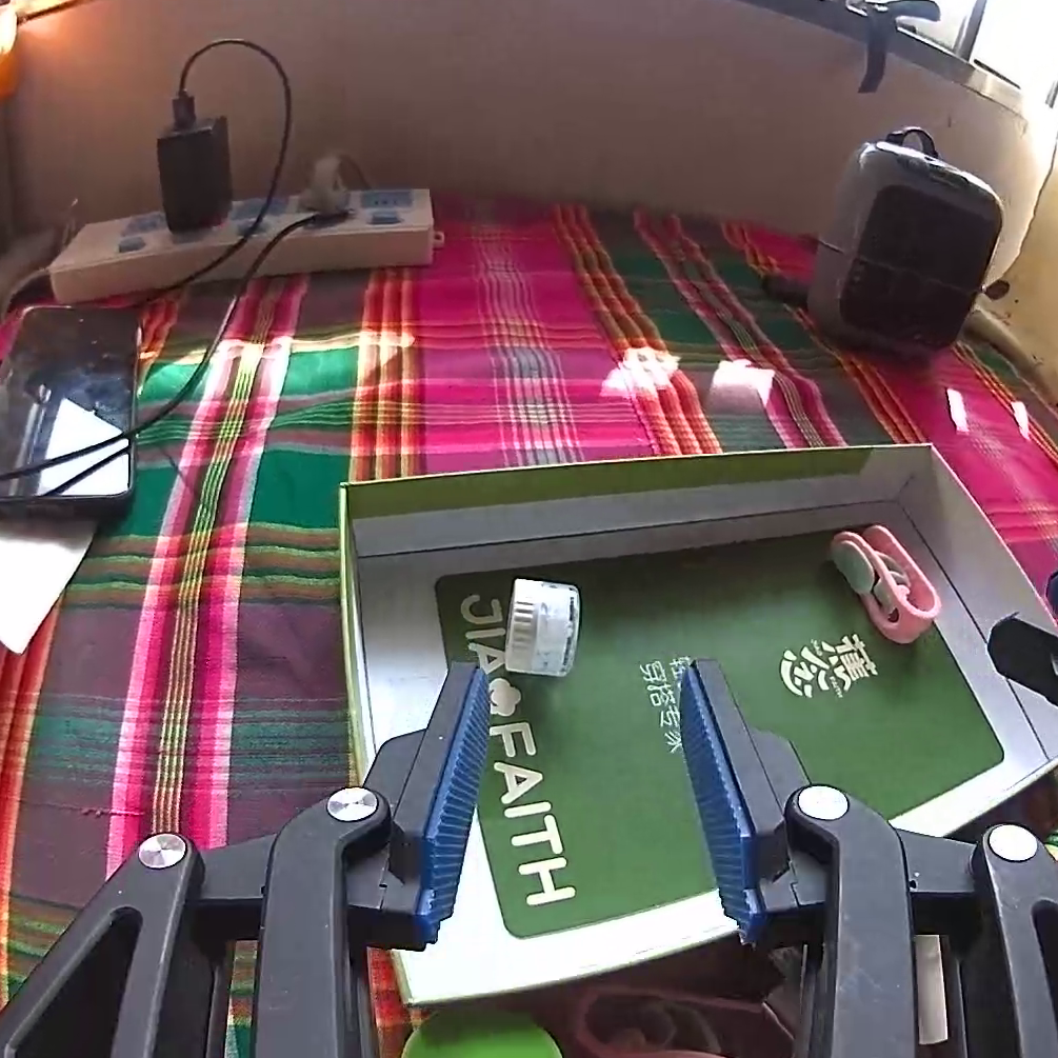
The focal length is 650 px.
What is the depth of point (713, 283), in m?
0.413
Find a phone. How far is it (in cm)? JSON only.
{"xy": [54, 414], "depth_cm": 20.8}
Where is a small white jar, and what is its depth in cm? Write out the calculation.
Location: (543, 624)
Edges: (537, 675), (549, 581)
Size in pixels = √((549 - 537)² + (675 - 581)²) = 95 px
True size ≈ 2.7 cm
Depth = focal length × true size / size in pixels = 650 × 2.7 / 95 = 18.5 cm
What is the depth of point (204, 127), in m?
0.284
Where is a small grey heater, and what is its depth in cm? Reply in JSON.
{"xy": [909, 248], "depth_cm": 33.3}
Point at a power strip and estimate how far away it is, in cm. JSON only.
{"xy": [244, 245], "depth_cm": 32.1}
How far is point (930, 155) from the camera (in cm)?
34.3
